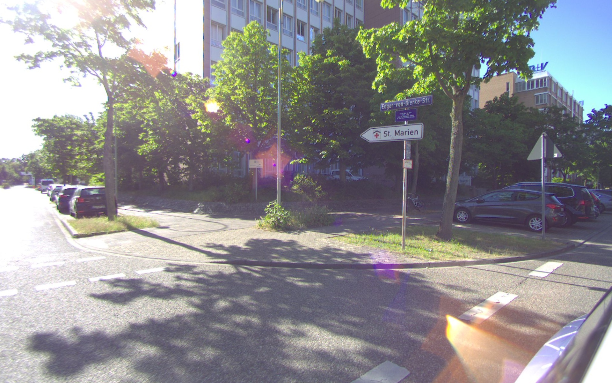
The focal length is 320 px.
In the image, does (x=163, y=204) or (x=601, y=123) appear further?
(x=601, y=123)

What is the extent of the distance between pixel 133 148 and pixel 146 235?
15.9 metres

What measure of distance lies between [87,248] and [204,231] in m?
3.01

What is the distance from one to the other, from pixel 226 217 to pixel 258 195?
3.11 metres

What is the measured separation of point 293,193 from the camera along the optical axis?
1721 centimetres

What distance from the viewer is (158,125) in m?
22.4

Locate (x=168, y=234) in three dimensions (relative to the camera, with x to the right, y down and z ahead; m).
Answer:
(-3.99, 1.34, 9.43)

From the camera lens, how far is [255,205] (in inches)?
602

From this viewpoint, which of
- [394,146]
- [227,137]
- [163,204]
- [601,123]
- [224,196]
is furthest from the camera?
[601,123]

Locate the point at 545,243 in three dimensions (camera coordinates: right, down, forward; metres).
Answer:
(6.22, 1.36, 8.07)

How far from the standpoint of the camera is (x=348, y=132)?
17843 mm

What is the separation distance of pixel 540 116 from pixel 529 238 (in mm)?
28307

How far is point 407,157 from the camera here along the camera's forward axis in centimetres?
1979

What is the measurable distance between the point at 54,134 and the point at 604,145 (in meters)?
59.5

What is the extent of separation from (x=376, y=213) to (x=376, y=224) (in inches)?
165

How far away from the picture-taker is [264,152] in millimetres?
14845

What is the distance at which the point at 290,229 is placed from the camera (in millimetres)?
9980

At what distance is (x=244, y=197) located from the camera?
16.1 metres

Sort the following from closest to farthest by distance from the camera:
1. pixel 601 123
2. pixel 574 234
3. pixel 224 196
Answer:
pixel 574 234, pixel 224 196, pixel 601 123

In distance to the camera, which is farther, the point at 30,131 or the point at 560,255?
the point at 30,131

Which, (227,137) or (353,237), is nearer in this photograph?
(353,237)

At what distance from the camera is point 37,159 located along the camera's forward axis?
84.7 ft

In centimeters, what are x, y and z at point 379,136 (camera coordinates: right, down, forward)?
(180, -115, 738)
